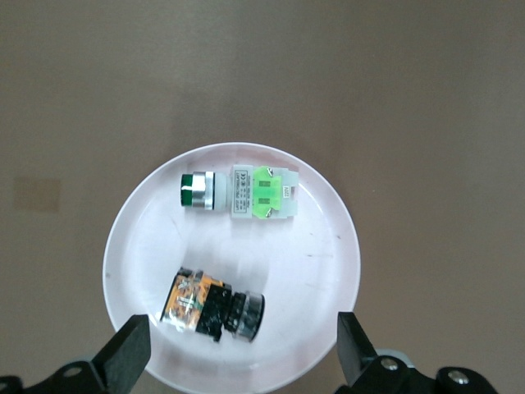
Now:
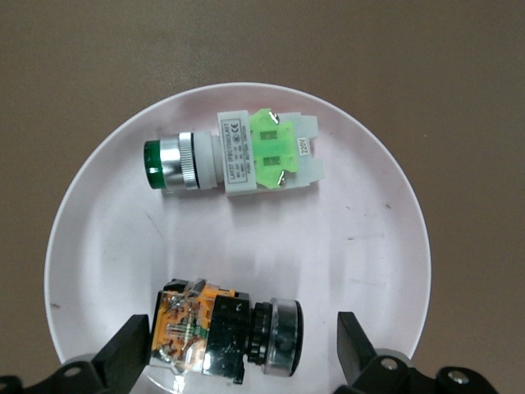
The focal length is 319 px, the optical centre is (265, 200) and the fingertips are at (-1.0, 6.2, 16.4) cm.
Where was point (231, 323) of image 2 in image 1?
[218, 302]
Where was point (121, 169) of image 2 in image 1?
[161, 188]
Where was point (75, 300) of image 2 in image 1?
[118, 272]
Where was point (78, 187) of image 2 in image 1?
[133, 198]
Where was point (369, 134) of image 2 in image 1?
[332, 189]
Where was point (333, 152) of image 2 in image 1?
[306, 195]
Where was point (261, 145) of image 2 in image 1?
[258, 190]
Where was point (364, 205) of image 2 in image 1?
[322, 234]
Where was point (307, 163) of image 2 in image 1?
[287, 204]
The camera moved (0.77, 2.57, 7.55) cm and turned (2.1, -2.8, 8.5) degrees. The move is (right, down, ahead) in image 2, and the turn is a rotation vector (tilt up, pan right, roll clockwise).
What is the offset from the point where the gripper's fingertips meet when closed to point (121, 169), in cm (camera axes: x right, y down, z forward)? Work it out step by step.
In image 1: (161, 188)
Lens distortion: small
With the camera's turn undone = (161, 188) rotated by (-2.1, 2.8, -8.5) degrees = (178, 214)
Parallax in x = 178 − 121 = 57 px
Pixels from centre = 178 − 265 = -87 px
Depth = (focal length × move right − pixels from centre × move ahead) ÷ parallax = (319 × 0.77 − (-87) × 7.55) ÷ 57 = (245.63 − (-656.85)) ÷ 57 = 902.48 ÷ 57 = 15.8 cm
Right of the camera = (x − centre x) × depth ÷ focal length = (121 − 265) × 15.8 ÷ 319 = -7.1 cm
Down from the camera = (y − centre y) × depth ÷ focal length = (169 − 200) × 15.8 ÷ 319 = -1.5 cm
From the fingertips = (right, down, depth) − fingertips = (-7.1, -1.5, 15.8) − (-1.0, 6.2, 16.4) = (-6.1, -7.7, -0.6) cm
Would closing now pinch that exact spot? no
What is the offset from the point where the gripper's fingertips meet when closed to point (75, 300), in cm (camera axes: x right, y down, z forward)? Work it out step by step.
In image 1: (118, 272)
Lens distortion: small
With the camera's turn undone = (118, 272) rotated by (-2.1, 2.8, -8.5) degrees = (148, 302)
Parallax in x = 148 − 75 = 73 px
Pixels from centre = 148 − 265 = -117 px
Depth = (focal length × move right − pixels from centre × move ahead) ÷ parallax = (319 × 0.77 − (-117) × 7.55) ÷ 73 = (245.63 − (-883.35)) ÷ 73 = 1128.98 ÷ 73 = 15.5 cm
Right of the camera = (x − centre x) × depth ÷ focal length = (75 − 265) × 15.5 ÷ 319 = -9.2 cm
Down from the camera = (y − centre y) × depth ÷ focal length = (300 − 200) × 15.5 ÷ 319 = 4.9 cm
From the fingertips = (right, down, depth) − fingertips = (-9.2, 4.9, 15.5) − (-1.0, 6.2, 16.4) = (-8.2, -1.3, -0.9) cm
Would closing now pinch that exact spot? no
